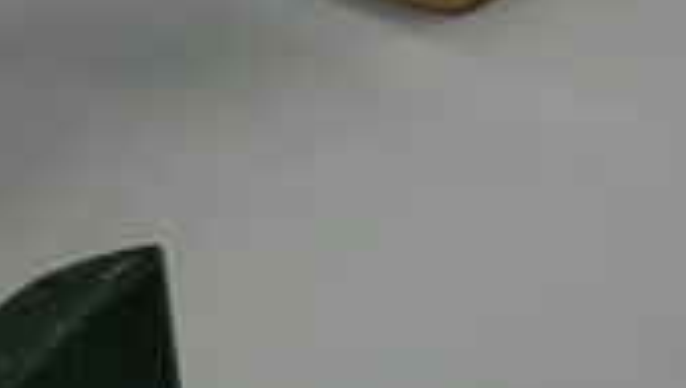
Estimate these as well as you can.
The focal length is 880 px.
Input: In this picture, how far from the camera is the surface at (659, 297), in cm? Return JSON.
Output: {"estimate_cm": 20.0}
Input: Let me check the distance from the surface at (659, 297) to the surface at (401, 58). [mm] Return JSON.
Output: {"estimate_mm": 140}
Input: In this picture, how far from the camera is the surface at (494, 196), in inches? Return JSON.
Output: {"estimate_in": 9.5}
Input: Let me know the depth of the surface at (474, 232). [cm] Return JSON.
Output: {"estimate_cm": 23.4}
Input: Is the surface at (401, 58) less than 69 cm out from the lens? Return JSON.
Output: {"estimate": true}
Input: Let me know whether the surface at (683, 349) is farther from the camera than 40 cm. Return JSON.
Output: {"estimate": false}
